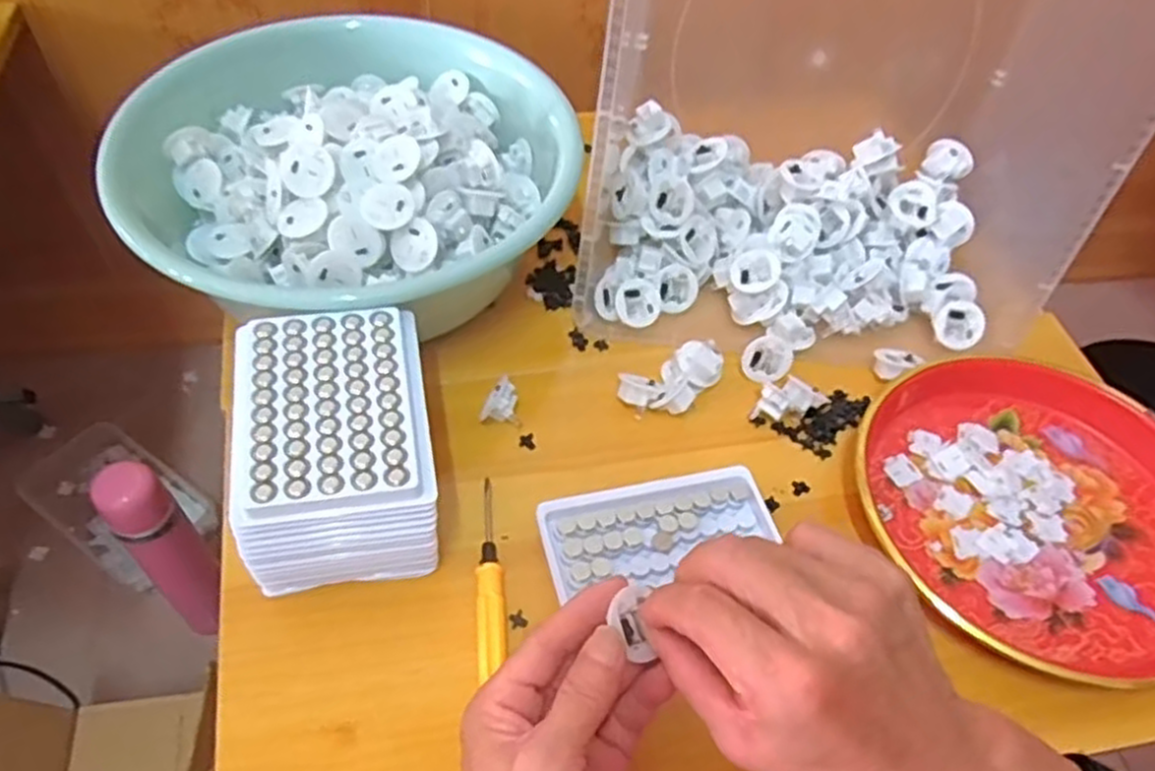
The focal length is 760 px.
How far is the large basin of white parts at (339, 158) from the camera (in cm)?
53.0
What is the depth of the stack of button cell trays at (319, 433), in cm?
42.5
